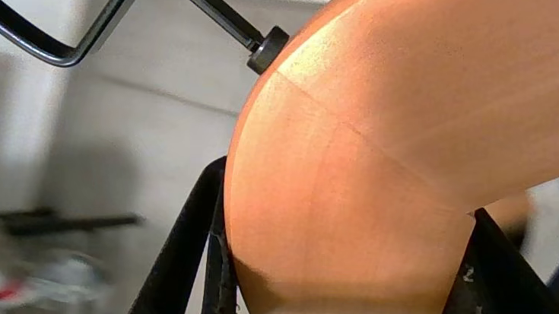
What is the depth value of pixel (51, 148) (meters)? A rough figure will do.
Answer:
About 1.4 m
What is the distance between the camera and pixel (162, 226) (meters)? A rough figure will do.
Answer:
About 1.2 m
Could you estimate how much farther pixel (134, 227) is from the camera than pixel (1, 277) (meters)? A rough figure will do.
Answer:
About 0.5 m
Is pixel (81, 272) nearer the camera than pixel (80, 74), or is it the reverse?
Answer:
Pixel (81, 272)
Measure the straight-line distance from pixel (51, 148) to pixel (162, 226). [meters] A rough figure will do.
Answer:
About 0.5 m
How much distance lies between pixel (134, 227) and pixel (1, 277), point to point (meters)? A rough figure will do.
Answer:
About 0.5 m
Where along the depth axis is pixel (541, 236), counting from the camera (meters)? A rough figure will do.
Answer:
About 0.4 m
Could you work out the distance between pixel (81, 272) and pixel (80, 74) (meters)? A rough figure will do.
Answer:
About 0.6 m
